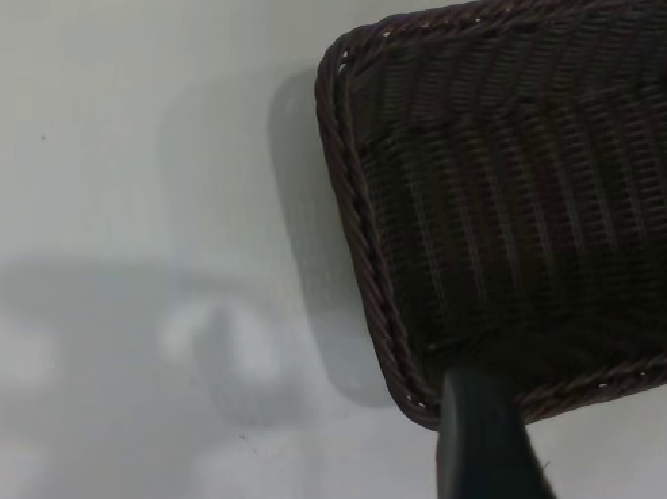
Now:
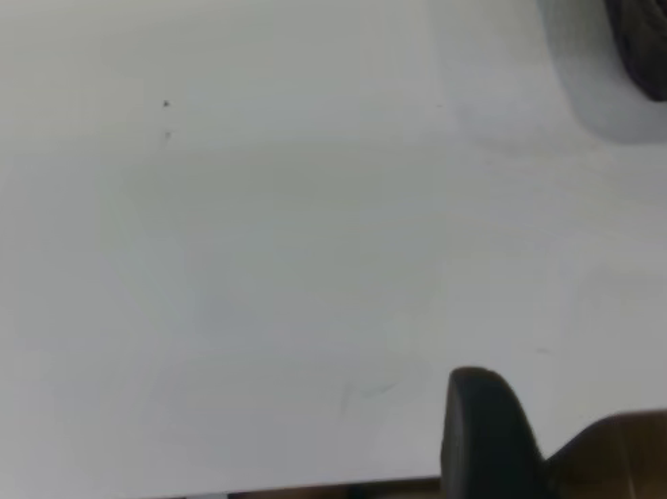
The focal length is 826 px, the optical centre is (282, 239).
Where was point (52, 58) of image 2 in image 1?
out of view
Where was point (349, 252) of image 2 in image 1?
out of view
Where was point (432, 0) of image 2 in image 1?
[179, 252]
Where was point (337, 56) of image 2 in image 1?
[74, 327]
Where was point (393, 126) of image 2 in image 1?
[140, 412]
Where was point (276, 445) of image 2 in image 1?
out of view
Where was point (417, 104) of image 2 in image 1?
[166, 384]
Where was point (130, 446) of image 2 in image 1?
out of view
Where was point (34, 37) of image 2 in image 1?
out of view
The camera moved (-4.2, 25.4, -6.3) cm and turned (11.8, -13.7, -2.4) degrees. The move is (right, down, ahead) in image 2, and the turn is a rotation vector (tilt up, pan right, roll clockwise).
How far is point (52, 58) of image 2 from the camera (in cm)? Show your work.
In image 1: out of view, so can't triangulate
Estimated depth: about 52.7 cm
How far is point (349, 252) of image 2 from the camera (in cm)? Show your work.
In image 1: out of view, so can't triangulate
Estimated depth: about 47.1 cm
